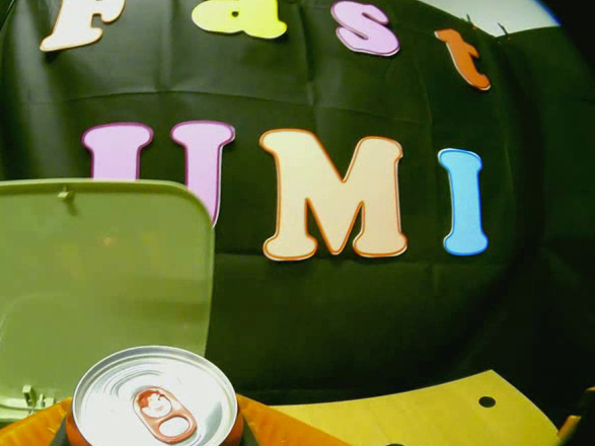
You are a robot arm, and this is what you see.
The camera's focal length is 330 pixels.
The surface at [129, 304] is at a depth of 183mm.
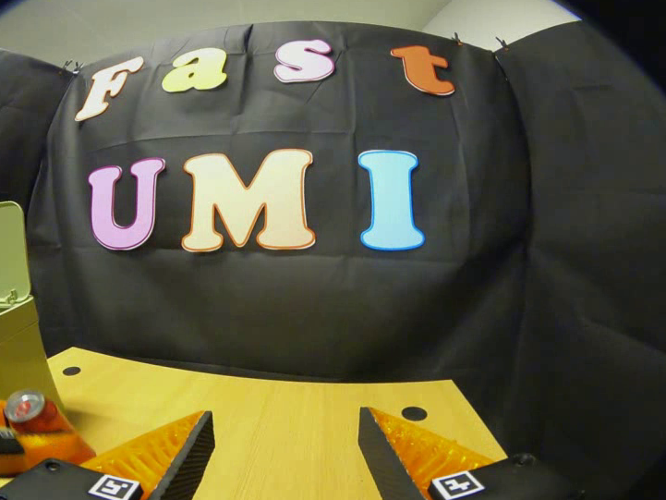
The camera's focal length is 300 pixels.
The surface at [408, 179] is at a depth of 789mm.
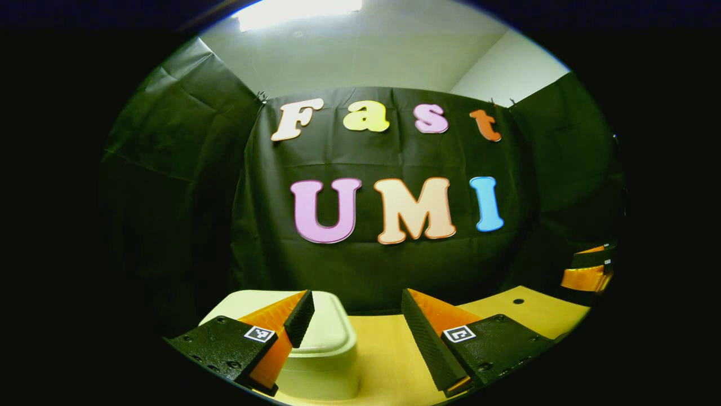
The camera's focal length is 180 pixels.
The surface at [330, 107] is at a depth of 841mm.
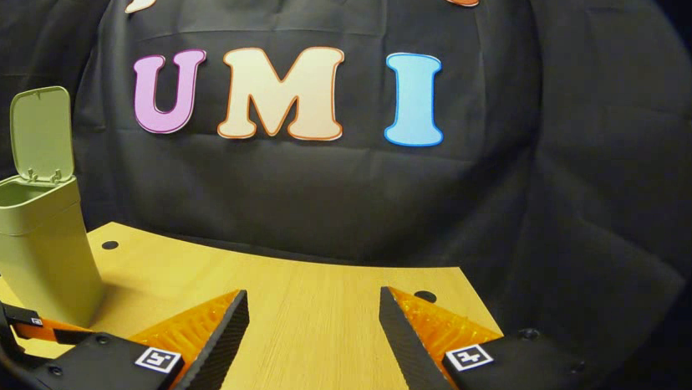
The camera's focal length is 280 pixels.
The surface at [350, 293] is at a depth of 581mm.
